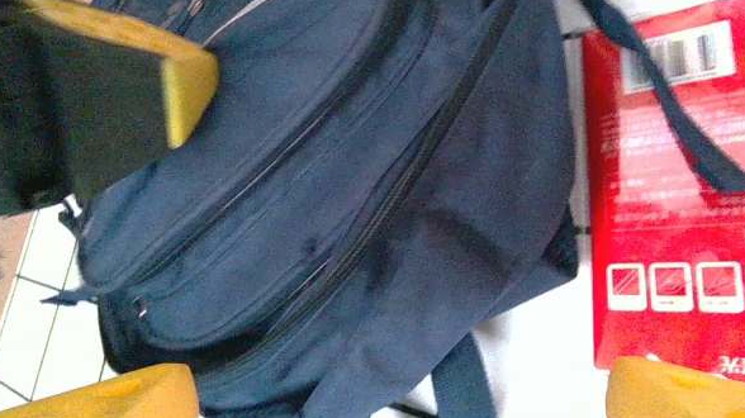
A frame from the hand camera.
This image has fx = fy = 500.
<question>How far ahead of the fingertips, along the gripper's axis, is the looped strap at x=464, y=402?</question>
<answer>Around 3.4 inches.</answer>
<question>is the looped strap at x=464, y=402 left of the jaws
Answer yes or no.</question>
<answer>No.</answer>
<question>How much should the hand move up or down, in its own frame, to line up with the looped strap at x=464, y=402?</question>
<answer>Down: 4.0 inches.</answer>
